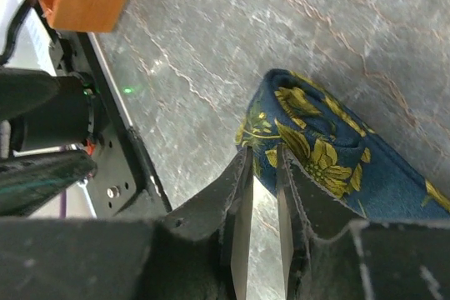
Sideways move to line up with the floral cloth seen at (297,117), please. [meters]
right by 0.014
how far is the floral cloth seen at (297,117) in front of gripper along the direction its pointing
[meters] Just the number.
0.014
